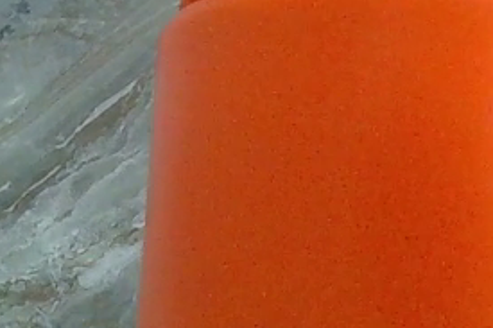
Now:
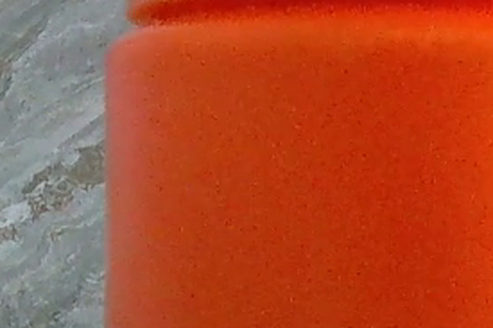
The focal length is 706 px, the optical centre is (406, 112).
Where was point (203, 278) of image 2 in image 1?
moved
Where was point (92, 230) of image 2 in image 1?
hidden
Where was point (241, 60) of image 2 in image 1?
moved
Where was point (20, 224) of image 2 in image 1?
hidden
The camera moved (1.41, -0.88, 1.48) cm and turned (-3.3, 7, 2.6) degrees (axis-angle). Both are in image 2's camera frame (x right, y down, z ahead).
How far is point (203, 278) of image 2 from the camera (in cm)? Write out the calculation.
In image 1: it moved, so can't triangulate
Depth by eye: about 5.0 cm
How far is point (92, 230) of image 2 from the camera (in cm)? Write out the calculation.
In image 1: hidden, so can't triangulate
Depth by eye: about 34.6 cm
